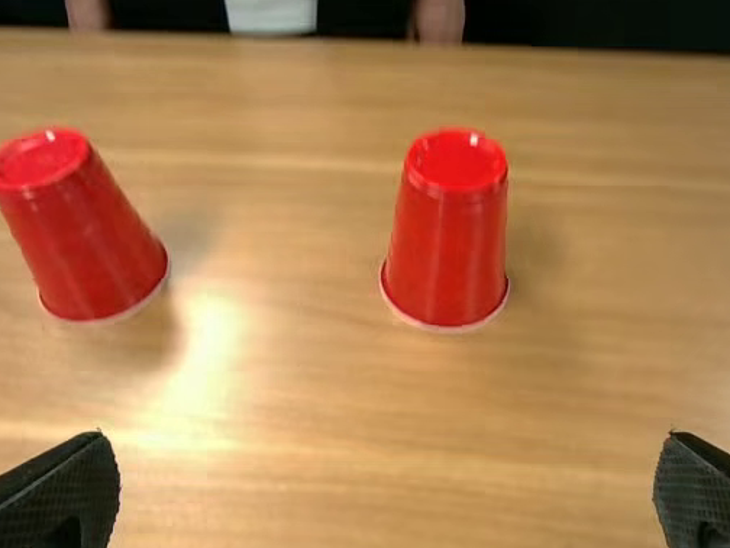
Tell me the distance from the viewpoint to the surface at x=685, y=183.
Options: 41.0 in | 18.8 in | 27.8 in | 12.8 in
18.8 in
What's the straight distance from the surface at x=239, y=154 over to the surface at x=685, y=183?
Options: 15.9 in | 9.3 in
15.9 in
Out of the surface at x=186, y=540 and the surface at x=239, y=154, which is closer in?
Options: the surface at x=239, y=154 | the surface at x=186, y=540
the surface at x=186, y=540
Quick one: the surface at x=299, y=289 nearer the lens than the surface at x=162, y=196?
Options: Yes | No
Yes
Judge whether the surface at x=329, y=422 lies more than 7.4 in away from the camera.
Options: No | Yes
Yes
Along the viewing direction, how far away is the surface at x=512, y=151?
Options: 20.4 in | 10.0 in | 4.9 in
20.4 in
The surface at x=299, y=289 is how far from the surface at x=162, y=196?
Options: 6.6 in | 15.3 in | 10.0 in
6.6 in
